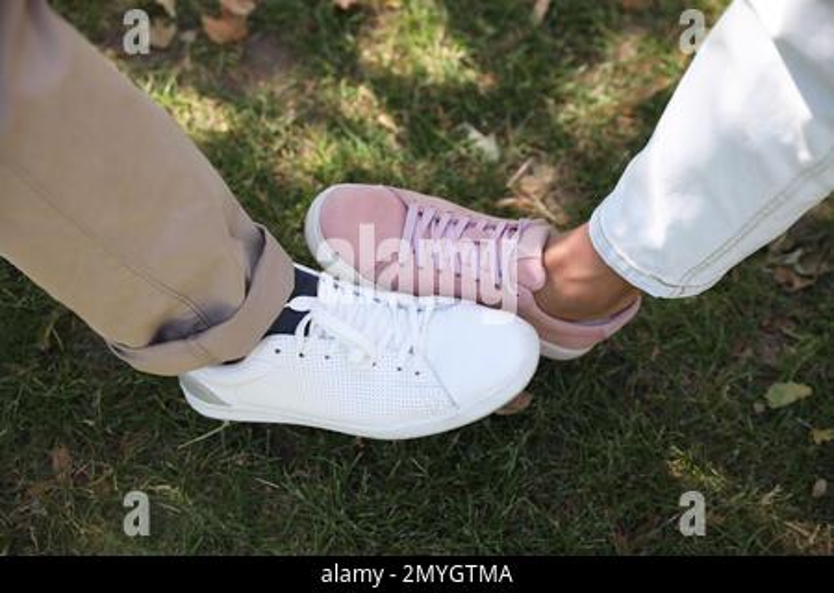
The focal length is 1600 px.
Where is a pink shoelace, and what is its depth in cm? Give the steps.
Position in the image: (460, 249)
Endpoints: (403, 232), (516, 252)
Span in the image = √((516 - 403)² + (252 - 232)²) = 115 px
True span ≈ 9.2 cm
Depth = focal length × true span / span in the image = 1600 × 9.2 / 115 = 128.0 cm
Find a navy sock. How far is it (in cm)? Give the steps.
Position in the image: (288, 314)
Endpoints: (278, 332), (310, 275)
Span in the image = √((310 - 278)² + (332 - 275)²) = 65 px
True span ≈ 5.1 cm
Depth = focal length × true span / span in the image = 1600 × 5.1 / 65 = 125.5 cm
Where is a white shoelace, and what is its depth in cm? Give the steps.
Position in the image: (364, 321)
Endpoints: (288, 304), (425, 330)
Span in the image = √((425 - 288)² + (330 - 304)²) = 139 px
True span ≈ 10.9 cm
Depth = focal length × true span / span in the image = 1600 × 10.9 / 139 = 125.5 cm
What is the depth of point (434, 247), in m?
1.287
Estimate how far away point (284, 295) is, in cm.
119.5
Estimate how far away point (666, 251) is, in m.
1.085
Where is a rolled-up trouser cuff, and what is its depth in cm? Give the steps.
Position in the image: (228, 330)
Endpoints: (152, 373), (291, 273)
Span in the image = √((291 - 152)² + (373 - 273)²) = 171 px
True span ≈ 12.4 cm
Depth = focal length × true span / span in the image = 1600 × 12.4 / 171 = 116.0 cm
